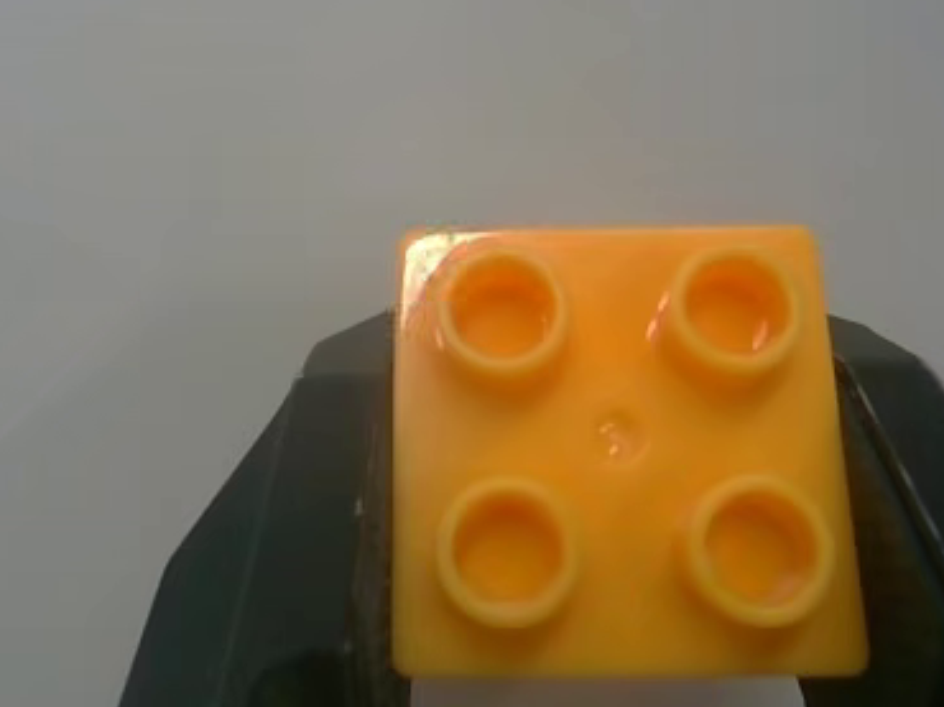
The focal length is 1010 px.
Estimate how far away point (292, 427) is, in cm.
7.3
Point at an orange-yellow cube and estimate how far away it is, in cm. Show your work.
Location: (623, 478)
Edges: (394, 451), (840, 451)
Span in pixels = 840 - 394 = 446 px
True span ~ 3.3 cm
Distance = focal length * true span / span in pixels = 1010 * 3.3 / 446 = 7.5 cm
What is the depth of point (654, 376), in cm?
7.4
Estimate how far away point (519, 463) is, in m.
0.073
